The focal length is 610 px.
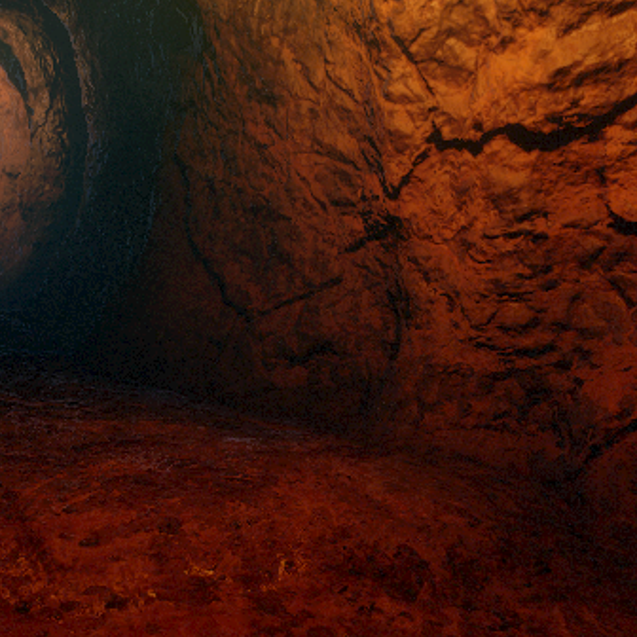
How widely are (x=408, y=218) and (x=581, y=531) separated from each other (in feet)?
8.11

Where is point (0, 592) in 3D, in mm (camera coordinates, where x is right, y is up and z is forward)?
(-1156, -997, 2006)

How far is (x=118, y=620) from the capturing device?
1.99m

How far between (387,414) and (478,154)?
194 centimetres

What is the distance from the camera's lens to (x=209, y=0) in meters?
5.77

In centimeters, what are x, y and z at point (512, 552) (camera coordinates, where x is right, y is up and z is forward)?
(90, -112, 289)

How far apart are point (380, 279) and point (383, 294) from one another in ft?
0.45

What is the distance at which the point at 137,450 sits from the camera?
11.9 ft

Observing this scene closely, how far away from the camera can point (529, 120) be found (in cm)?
404

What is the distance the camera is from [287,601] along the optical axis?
2.29m

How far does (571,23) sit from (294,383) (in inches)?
126

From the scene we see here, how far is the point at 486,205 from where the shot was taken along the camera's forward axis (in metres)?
4.35

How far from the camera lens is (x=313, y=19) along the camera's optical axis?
531cm

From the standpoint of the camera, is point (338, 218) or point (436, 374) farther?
point (338, 218)

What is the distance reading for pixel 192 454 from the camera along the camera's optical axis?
3617 millimetres

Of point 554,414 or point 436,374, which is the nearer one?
point 554,414

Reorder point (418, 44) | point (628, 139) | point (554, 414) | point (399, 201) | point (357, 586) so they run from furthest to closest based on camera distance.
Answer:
point (399, 201) > point (418, 44) > point (554, 414) > point (628, 139) > point (357, 586)

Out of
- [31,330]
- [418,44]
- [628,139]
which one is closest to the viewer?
[628,139]

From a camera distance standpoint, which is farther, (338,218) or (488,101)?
(338,218)

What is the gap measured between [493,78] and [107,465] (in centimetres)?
342

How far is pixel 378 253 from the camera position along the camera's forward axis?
5.35 metres

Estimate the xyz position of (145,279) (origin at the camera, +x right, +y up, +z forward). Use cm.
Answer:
(-191, 40, 648)

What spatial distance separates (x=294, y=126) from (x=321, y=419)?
8.66 feet
